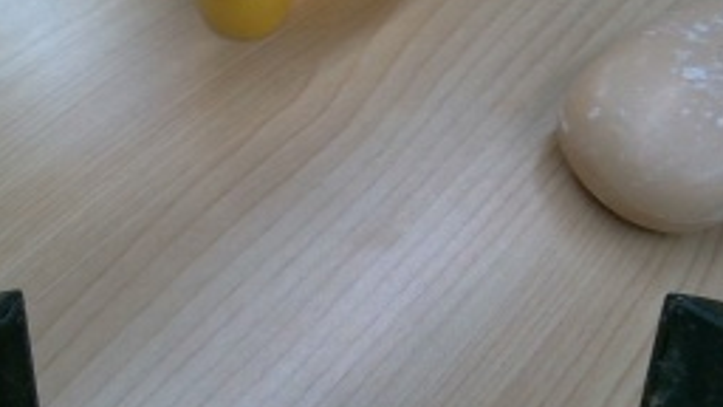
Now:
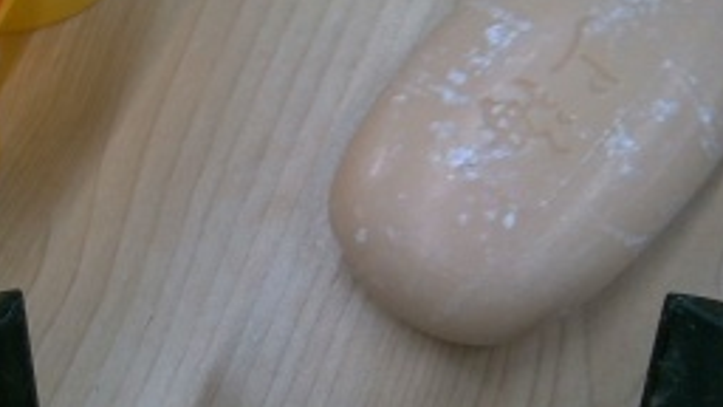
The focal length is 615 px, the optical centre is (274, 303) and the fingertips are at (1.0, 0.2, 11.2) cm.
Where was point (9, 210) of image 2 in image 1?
[286, 51]
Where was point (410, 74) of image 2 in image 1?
[662, 21]
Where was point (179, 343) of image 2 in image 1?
[399, 174]
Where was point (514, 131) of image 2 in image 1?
out of view
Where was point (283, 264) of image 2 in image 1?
[499, 146]
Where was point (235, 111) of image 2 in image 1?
[488, 37]
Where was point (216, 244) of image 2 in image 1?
[448, 117]
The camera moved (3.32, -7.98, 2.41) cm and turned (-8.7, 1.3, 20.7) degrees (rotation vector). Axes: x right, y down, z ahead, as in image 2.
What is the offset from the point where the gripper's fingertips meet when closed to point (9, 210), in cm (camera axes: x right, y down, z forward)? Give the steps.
In image 1: (286, 51)
Lens distortion: small
Without the rotation = (286, 51) rotated by (8.7, -1.3, -20.7) degrees = (158, -49)
Parallax in y = -49 - 210 = -259 px
Pixels from centre = -49 - 303 = -352 px
Depth = (focal length * move down - pixels from centre * move ahead) / parallax = (615 * (-7.98) - (-352) * 2.41) / (-259) = (-4907.7 - (-848.32)) / (-259) = -4059.38 / (-259) = 15.7 cm
Right of the camera = (x - centre x) * depth / focal length = (9 - 274) * 15.7 / 615 = -6.8 cm
Down from the camera = (y - centre y) * depth / focal length = (210 - 303) * 15.7 / 615 = -2.4 cm
From the fingertips = (right, down, depth) - fingertips = (-6.8, -2.4, 15.7) - (1.0, 0.2, 11.2) = (-7.8, -2.6, 4.5) cm
Between the fingers? no
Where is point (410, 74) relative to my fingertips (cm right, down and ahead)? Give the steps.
In image 1: (662, 21)
Lens distortion: small
Without the rotation = (662, 21) rotated by (8.7, -1.3, -20.7) degrees = (529, -228)
Parallax in y = -228 - 74 = -302 px
Pixels from centre = -228 - 303 = -531 px
Depth = (focal length * move down - pixels from centre * move ahead) / parallax = (615 * (-7.98) - (-531) * 2.41) / (-302) = (-4907.7 - (-1279.71)) / (-302) = -3627.99 / (-302) = 12.0 cm
Right of the camera = (x - centre x) * depth / focal length = (410 - 274) * 12.0 / 615 = 2.7 cm
Down from the camera = (y - centre y) * depth / focal length = (74 - 303) * 12.0 / 615 = -4.5 cm
From the fingertips = (right, down, depth) - fingertips = (2.7, -4.5, 12.0) - (1.0, 0.2, 11.2) = (1.7, -4.7, 0.8) cm
Between the fingers? no
